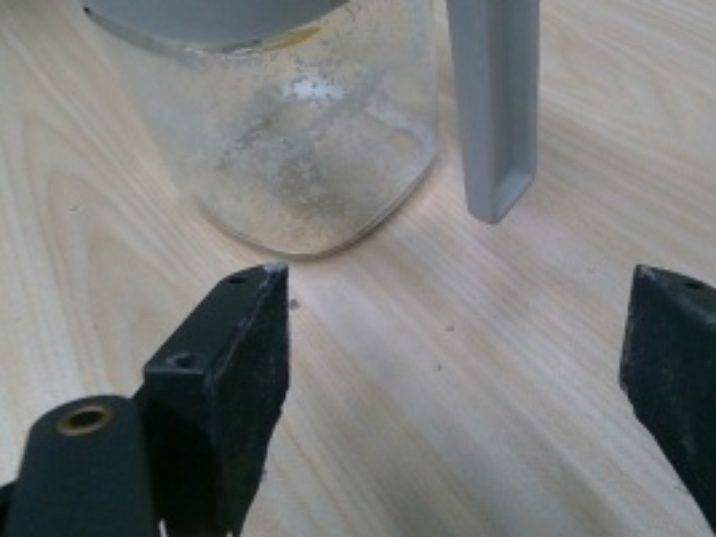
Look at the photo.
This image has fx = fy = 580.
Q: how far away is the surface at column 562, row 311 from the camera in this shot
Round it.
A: Depth: 15 centimeters.
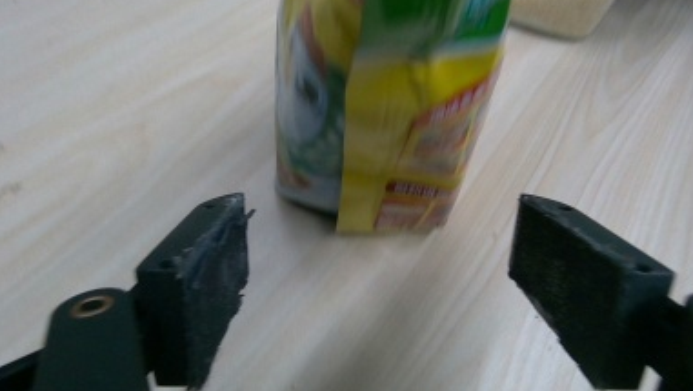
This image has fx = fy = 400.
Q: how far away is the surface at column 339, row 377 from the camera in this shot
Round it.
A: Depth: 14 centimeters.
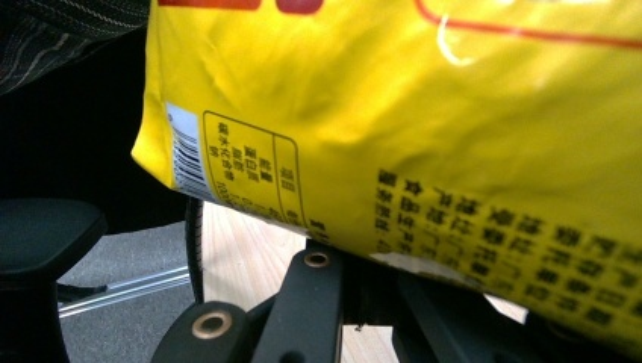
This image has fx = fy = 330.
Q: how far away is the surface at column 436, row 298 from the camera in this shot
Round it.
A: Depth: 6 centimeters.
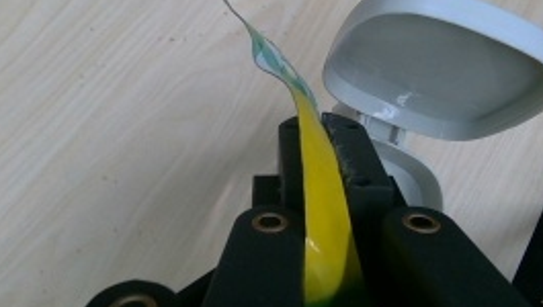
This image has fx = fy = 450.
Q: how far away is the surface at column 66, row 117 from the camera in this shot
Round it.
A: Depth: 28 centimeters.
